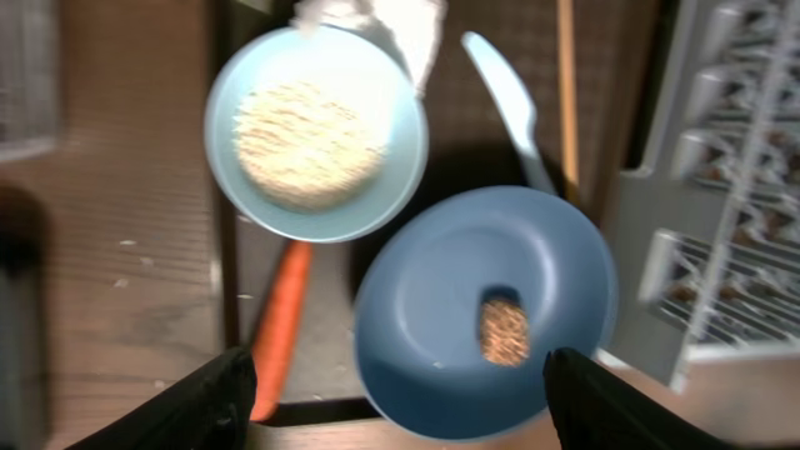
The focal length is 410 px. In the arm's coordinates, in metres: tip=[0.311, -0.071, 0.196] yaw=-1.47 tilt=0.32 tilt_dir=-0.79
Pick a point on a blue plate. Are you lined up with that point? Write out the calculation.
Blue plate: at (504, 238)
Going straight down, the gripper lands at: (332, 211)
Gap right in the image ~ 0.133 m
Gap up in the image ~ -0.031 m
Image right, in the arm's axes = (cos(yaw), sin(yaw)) = (cos(-1.47), sin(-1.47)) = (0.101, -0.995)
Image up, in the arm's axes = (-sin(yaw), cos(yaw)) = (0.995, 0.101)
Move = gap right * image right + gap up * image up = 0.133 * (0.101, -0.995) + (-0.031) * (0.995, 0.101) = (-0.017, -0.135) m
New position = tip + move = (0.311, -0.071) + (-0.017, -0.135) = (0.294, -0.206) m
Distance to move = sqrt((-0.017)**2 + (-0.135)**2) = 0.136 m
Lined up (within 0.02 m)? 0.136 >= 0.02, so no
